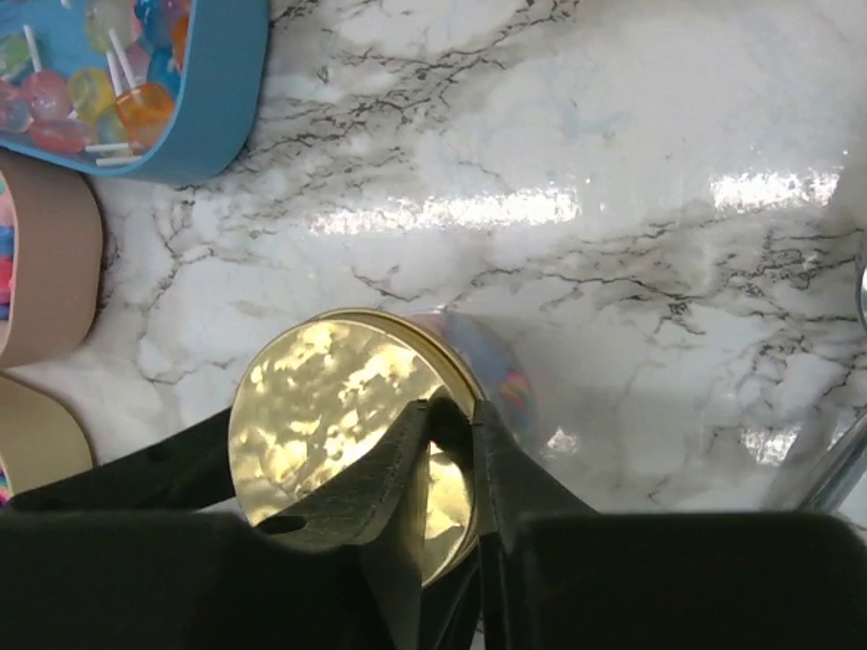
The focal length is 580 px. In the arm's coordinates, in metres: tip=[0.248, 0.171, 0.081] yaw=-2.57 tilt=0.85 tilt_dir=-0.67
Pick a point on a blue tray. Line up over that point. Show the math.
Blue tray: pixel (208, 130)
Where the gripper would land: (492, 395)
Gap right in the image ≈ -0.108 m
Gap up in the image ≈ 0.092 m
Image right, in the arm's axes = (cos(yaw), sin(yaw)) = (cos(-2.57), sin(-2.57)) = (-0.841, -0.541)
Image up, in the arm's axes = (-sin(yaw), cos(yaw)) = (0.541, -0.841)
Move = gap right × image right + gap up × image up = -0.108 × (-0.841, -0.541) + 0.092 × (0.541, -0.841) = (0.141, -0.019) m
Target = tip + move = (0.248, 0.171) + (0.141, -0.019) = (0.389, 0.152) m
Distance to move = √(0.141² + (-0.019)²) = 0.142 m
Lined up already (within 0.02 m)? 0.142 ≥ 0.02, so no
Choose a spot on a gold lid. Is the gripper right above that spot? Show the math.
Gold lid: pixel (329, 385)
Where the gripper would land: (492, 395)
Gap right in the image ≈ -0.038 m
Gap up in the image ≈ 0.006 m
Image right, in the arm's axes = (cos(yaw), sin(yaw)) = (cos(-2.57), sin(-2.57)) = (-0.841, -0.541)
Image up, in the arm's axes = (-sin(yaw), cos(yaw)) = (0.541, -0.841)
Move = gap right × image right + gap up × image up = -0.038 × (-0.841, -0.541) + 0.006 × (0.541, -0.841) = (0.035, 0.016) m
Target = tip + move = (0.248, 0.171) + (0.035, 0.016) = (0.283, 0.187) m
Distance to move = √(0.035² + 0.016²) = 0.038 m
Lined up (within 0.02 m)? 0.038 ≥ 0.02, so no
